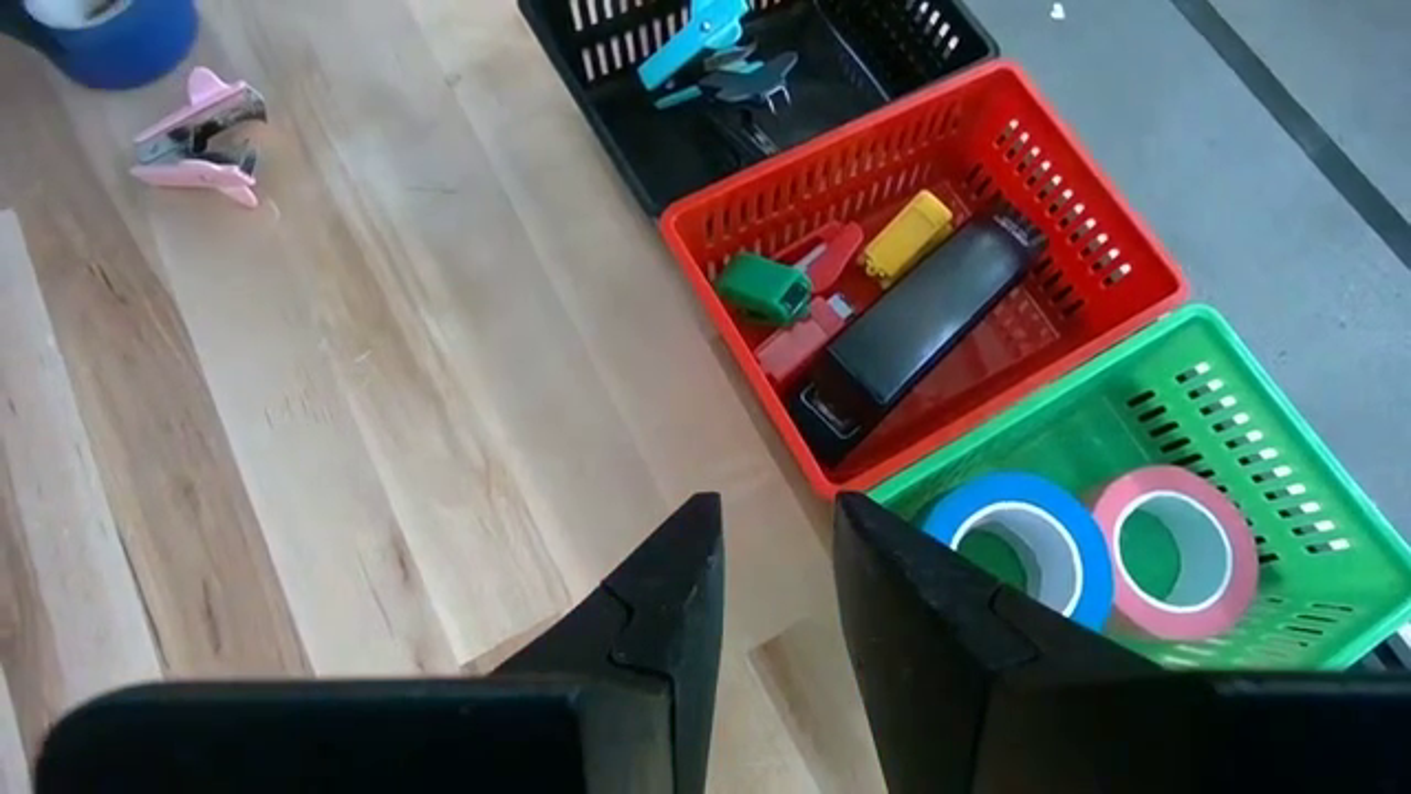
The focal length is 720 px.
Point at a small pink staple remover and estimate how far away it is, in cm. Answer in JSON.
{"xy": [179, 157], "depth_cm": 29.0}
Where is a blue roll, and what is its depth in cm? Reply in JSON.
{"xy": [1010, 503], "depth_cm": 22.0}
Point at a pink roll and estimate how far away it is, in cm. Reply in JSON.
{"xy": [1202, 607], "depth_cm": 23.6}
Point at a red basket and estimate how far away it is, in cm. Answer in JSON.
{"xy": [973, 142], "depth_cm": 29.0}
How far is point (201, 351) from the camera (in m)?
0.28
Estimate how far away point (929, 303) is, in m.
0.24
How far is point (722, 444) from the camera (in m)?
0.28
